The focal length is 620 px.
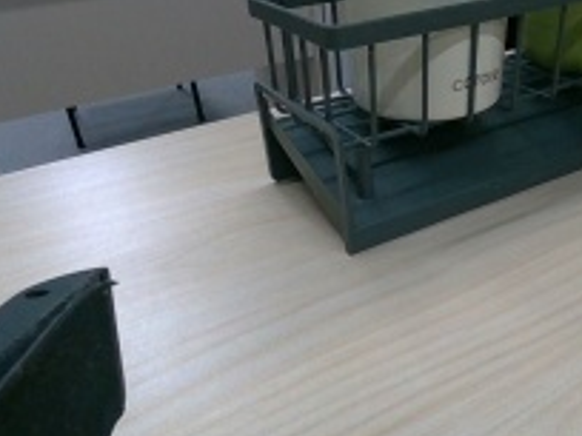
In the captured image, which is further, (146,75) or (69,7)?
(146,75)

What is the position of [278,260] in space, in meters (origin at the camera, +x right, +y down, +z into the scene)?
(-0.005, 0.020, 0.290)

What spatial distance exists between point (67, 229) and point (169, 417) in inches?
6.29

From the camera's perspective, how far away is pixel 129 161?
412 mm

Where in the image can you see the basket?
(326, 21)

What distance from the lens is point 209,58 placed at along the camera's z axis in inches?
63.22

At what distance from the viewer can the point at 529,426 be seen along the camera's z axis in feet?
0.619

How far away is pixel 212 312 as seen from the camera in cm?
26.1

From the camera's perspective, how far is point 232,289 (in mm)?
273

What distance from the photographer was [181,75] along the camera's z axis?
1.603 metres

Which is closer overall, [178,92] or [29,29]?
[29,29]

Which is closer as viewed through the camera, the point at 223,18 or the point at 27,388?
the point at 27,388

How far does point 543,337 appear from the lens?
223mm

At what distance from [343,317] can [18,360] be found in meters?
0.184

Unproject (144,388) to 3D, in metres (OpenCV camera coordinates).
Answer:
(-0.052, 0.062, 0.227)

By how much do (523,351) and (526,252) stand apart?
67mm

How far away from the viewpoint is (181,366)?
0.235 m

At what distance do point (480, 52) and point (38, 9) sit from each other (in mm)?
1355
